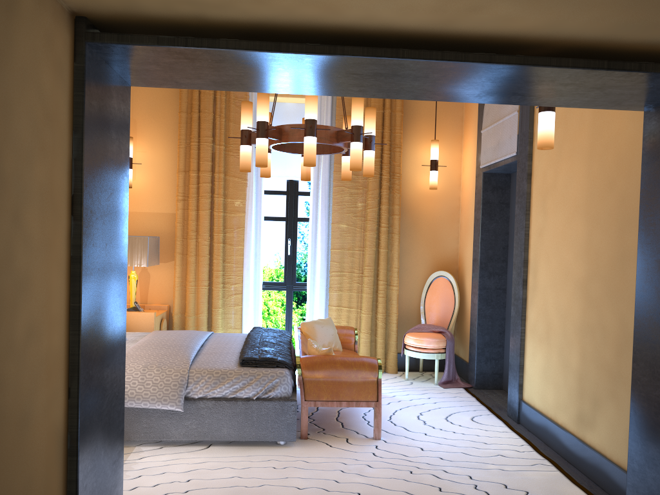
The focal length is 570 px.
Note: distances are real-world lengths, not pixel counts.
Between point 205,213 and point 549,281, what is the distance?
351 centimetres

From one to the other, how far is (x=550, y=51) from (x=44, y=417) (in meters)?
2.26

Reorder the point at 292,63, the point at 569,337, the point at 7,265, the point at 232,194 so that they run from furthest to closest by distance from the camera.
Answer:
the point at 232,194 > the point at 569,337 > the point at 292,63 > the point at 7,265

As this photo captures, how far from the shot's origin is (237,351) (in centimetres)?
442

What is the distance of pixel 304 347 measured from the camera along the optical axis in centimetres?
459

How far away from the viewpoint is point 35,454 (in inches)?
70.7

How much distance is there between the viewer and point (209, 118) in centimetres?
602

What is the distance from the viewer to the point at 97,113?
2.16 meters

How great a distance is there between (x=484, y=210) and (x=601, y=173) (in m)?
2.11

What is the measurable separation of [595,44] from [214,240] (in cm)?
455

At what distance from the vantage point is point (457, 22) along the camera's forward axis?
1.98 meters

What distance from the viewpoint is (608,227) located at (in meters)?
3.46

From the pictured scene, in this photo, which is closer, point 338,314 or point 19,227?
point 19,227

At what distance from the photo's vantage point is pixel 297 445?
3.96 meters

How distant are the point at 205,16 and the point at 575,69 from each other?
1380mm

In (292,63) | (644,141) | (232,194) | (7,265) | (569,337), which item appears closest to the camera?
(7,265)

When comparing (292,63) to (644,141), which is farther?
(644,141)

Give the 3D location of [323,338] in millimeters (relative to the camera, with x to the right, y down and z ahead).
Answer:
(-57, 725, 5274)

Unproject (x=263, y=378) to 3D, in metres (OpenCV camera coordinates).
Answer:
(-0.46, 0.81, 3.92)

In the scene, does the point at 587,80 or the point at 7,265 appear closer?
the point at 7,265

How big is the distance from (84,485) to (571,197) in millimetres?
3386

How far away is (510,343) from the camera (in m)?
4.82

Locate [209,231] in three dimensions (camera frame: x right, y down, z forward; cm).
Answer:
(-128, -30, 609)
